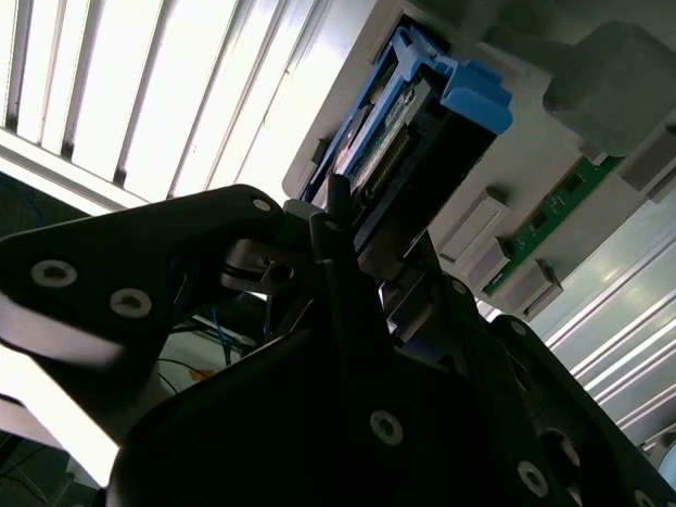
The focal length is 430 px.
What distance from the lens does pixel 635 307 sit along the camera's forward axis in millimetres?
324

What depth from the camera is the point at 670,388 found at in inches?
14.27

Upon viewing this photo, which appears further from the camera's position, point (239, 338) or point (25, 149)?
point (239, 338)

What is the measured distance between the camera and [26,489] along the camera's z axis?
204.5 cm

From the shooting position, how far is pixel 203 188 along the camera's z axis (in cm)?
31.2

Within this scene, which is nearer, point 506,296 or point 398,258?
point 398,258

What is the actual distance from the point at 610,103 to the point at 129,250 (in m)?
0.130

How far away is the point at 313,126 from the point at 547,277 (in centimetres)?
18.7

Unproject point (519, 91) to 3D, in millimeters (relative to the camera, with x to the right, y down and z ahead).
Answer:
(104, -93, 245)

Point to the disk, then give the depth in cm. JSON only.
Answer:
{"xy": [410, 122], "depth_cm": 12.2}

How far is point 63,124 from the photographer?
295 millimetres

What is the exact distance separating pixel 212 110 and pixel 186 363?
1257 millimetres

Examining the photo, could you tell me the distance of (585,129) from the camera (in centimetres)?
12.6

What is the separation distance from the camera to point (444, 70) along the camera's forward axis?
12.9 centimetres

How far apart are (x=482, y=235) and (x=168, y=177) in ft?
0.735

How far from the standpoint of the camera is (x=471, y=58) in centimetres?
23.9

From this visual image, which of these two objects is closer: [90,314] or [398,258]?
[90,314]

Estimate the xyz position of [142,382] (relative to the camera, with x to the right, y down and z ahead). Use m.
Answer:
(-0.032, 0.021, 0.071)
